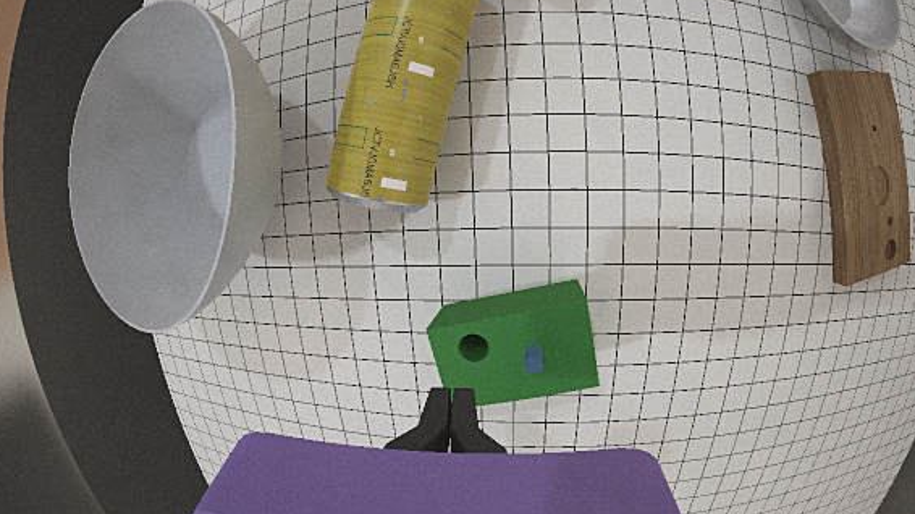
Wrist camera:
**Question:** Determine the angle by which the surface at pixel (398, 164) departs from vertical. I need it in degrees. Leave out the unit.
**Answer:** 53

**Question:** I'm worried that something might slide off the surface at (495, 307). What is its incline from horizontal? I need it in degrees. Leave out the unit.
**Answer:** 90

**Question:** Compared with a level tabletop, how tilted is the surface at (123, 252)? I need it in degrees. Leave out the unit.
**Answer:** 70

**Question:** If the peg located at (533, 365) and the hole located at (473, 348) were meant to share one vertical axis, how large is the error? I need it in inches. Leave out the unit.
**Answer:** 1.1

